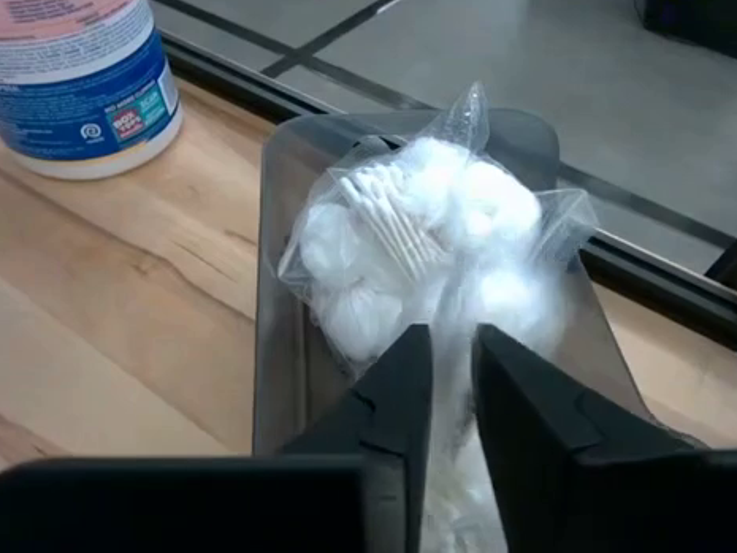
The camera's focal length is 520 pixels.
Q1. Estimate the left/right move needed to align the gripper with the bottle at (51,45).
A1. Left by 18.9 cm

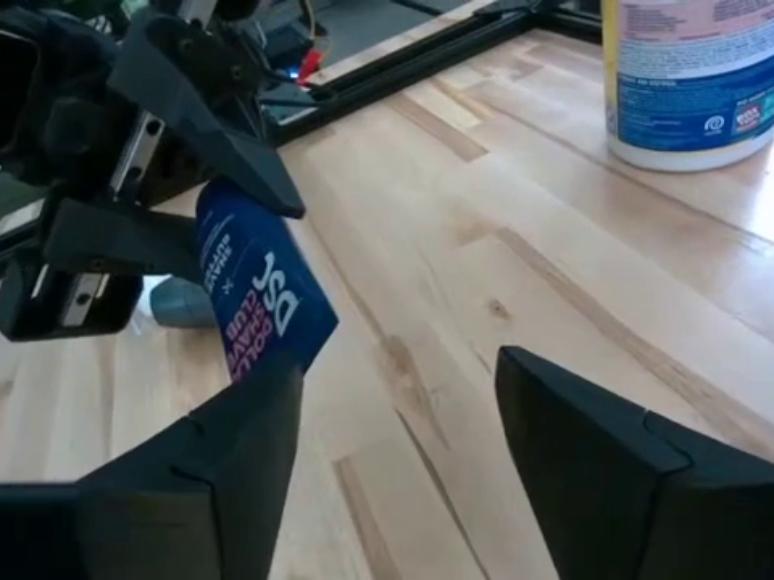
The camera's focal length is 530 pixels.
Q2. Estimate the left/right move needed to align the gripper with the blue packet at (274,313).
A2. Left by 3.1 cm

